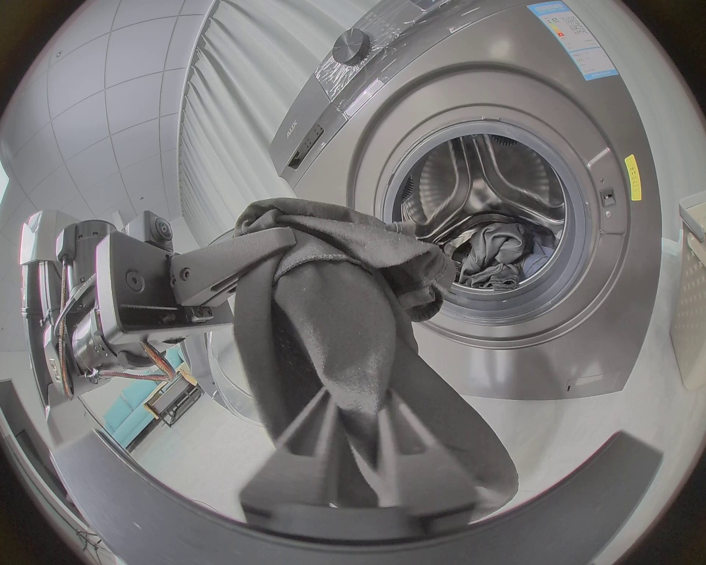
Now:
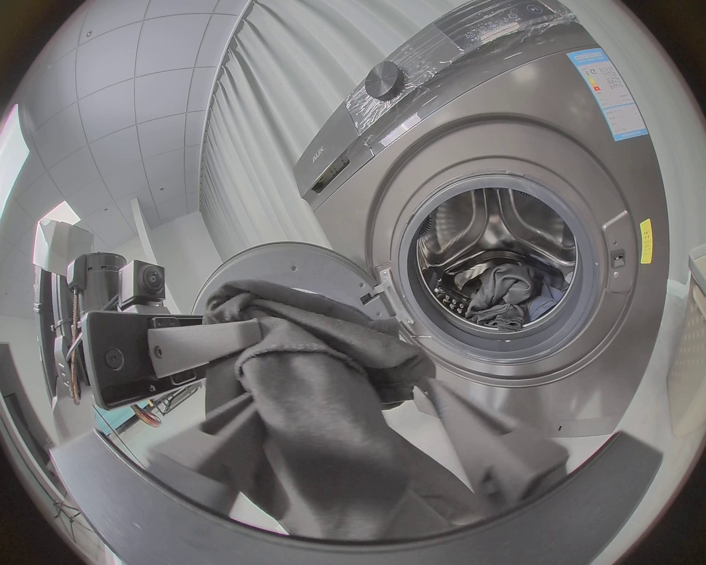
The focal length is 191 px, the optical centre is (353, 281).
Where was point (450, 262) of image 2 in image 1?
[437, 233]
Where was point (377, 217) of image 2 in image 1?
[356, 183]
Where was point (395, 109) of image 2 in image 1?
[363, 71]
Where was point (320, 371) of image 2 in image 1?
moved
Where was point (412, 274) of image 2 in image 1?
hidden
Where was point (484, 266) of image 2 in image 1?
[473, 231]
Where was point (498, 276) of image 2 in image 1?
[488, 235]
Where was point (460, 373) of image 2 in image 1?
[459, 339]
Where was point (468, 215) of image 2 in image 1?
[451, 184]
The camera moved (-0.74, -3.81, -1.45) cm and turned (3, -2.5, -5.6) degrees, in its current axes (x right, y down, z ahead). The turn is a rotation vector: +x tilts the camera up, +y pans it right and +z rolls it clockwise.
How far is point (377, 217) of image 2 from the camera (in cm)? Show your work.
Same point in image 1: (356, 183)
Lens distortion: too large to triangulate
Depth by eye ≈ 33.8 cm
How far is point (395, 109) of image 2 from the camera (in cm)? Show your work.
Same point in image 1: (363, 71)
Lens distortion: too large to triangulate
Depth by eye ≈ 20.7 cm
